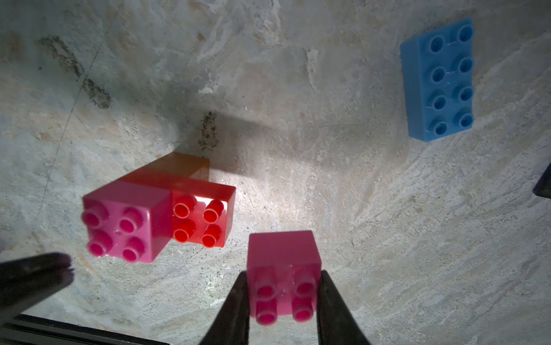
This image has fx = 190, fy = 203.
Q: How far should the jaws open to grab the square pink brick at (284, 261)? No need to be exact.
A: 3 centimetres
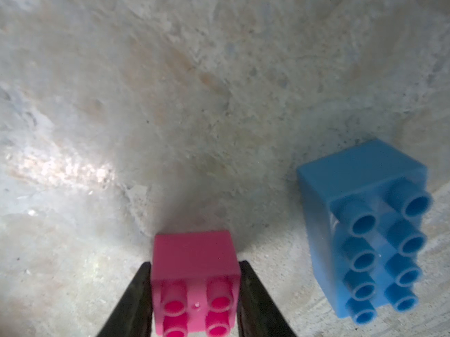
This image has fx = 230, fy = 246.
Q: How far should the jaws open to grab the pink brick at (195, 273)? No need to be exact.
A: 3 centimetres
